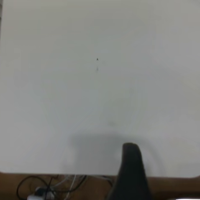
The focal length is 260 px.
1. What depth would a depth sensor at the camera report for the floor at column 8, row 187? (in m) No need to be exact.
roughly 1.61m
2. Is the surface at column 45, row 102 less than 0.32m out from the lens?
no
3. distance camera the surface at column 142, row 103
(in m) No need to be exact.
roughly 0.52m
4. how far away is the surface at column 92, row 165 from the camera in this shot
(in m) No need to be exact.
roughly 0.51m
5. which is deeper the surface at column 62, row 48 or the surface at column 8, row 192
the surface at column 8, row 192
